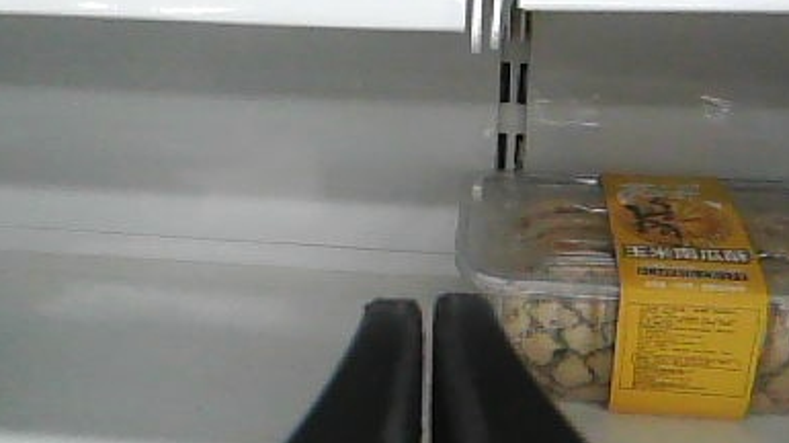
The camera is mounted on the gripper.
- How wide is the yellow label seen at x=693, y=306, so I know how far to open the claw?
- 7.1 centimetres
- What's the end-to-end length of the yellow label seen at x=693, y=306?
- 14.4 centimetres
